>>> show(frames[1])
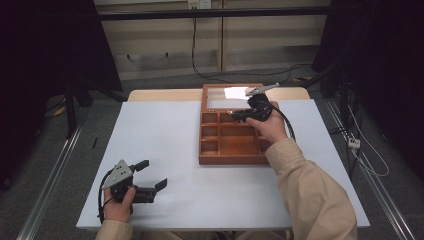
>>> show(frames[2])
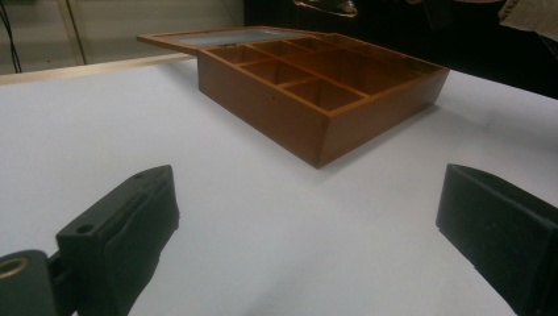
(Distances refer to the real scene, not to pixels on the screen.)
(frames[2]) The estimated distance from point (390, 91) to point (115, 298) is 11 inches.
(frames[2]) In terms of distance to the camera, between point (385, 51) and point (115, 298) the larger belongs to point (385, 51).
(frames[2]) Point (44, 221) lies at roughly 7 inches from the camera.
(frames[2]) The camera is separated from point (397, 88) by 11 inches.
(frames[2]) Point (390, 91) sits 11 inches from the camera.
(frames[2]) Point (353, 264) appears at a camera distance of 7 inches.
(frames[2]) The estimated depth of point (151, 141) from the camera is 10 inches.
